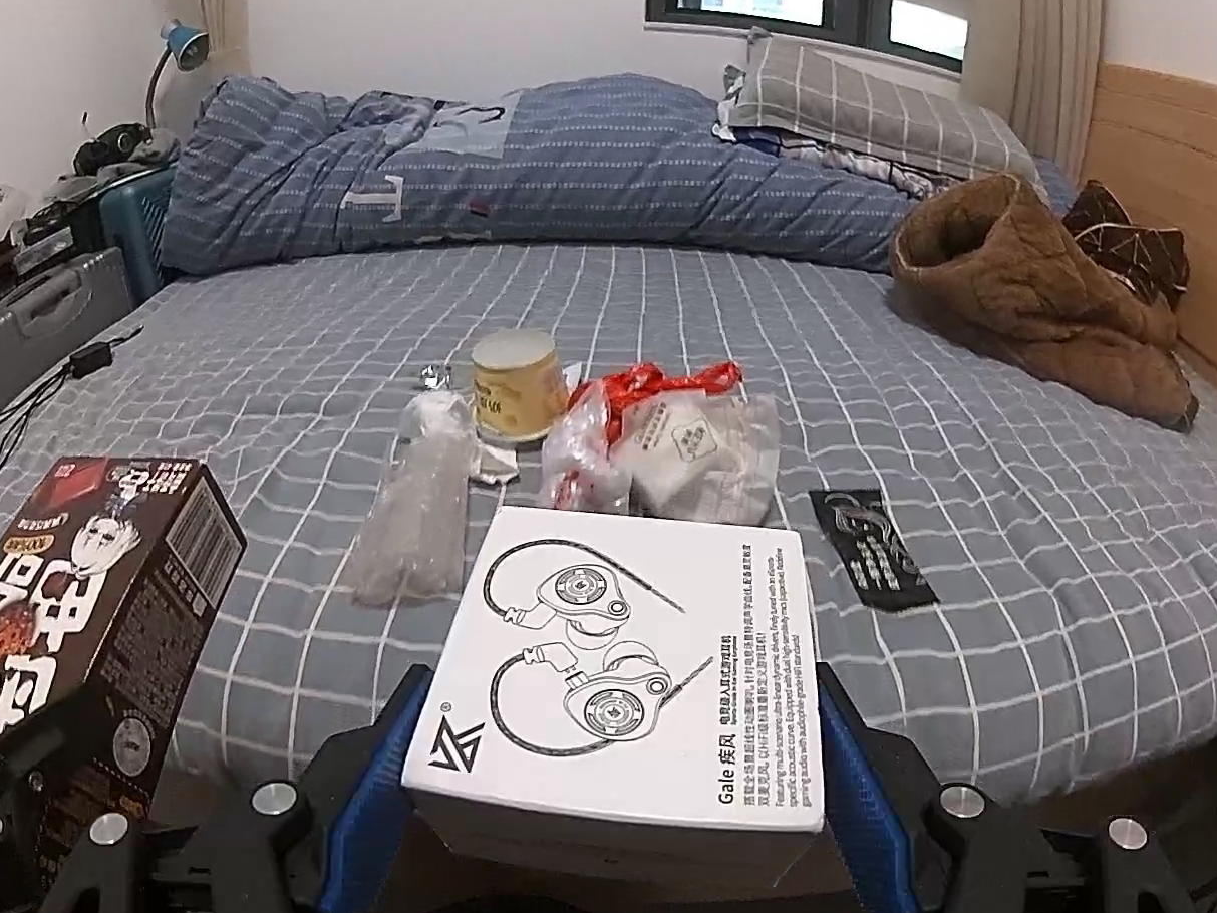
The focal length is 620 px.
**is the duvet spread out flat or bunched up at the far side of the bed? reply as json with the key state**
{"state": "bunched up"}

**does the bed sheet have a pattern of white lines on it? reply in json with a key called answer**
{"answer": "yes"}

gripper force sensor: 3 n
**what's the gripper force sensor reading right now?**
the gripper force sensor reads 3 n.

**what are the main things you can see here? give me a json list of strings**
["bed", "duvet", "pillow", "lamp", "white earphone box", "dark printed box", "yellow tub", "clear plastic packaging", "red and clear plastic bag", "black wrapper", "brown cloth item", "curtain", "window"]

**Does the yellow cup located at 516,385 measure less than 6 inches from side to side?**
Yes.

